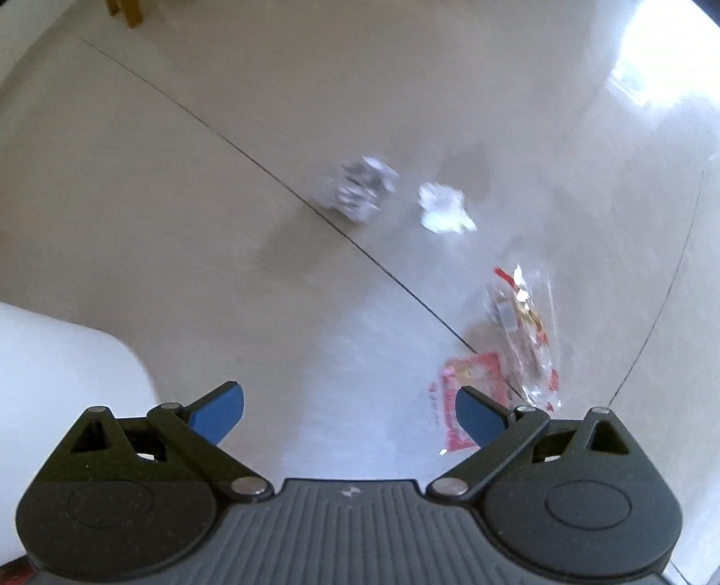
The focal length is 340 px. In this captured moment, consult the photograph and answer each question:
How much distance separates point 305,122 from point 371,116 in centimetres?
7.7

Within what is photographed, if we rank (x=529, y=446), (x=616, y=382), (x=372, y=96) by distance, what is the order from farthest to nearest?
(x=372, y=96)
(x=616, y=382)
(x=529, y=446)

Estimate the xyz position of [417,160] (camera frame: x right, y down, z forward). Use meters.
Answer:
(0.059, -0.135, 0.323)

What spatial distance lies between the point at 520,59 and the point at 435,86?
6.30 inches

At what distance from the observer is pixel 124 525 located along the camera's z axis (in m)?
0.035

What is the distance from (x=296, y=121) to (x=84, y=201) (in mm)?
368

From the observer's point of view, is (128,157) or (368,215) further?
(128,157)

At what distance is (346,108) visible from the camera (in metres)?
0.353

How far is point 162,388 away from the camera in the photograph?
29.8cm

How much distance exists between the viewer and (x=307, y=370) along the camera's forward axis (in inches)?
11.38

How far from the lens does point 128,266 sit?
339mm

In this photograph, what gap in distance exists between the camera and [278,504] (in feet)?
0.161

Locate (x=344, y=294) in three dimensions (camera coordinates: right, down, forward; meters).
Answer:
(-0.014, 0.001, 0.303)

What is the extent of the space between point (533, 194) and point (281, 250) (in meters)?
0.260

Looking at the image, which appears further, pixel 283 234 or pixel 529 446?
pixel 283 234

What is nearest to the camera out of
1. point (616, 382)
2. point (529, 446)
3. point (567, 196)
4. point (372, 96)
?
point (529, 446)

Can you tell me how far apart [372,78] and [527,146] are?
0.206 metres

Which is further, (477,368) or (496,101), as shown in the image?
(496,101)

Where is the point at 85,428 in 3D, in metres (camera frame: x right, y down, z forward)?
(-0.072, 0.035, 0.061)

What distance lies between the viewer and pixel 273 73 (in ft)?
1.282

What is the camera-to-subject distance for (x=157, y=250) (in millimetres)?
338

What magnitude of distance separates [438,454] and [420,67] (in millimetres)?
444

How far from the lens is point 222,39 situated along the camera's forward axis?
0.444 metres
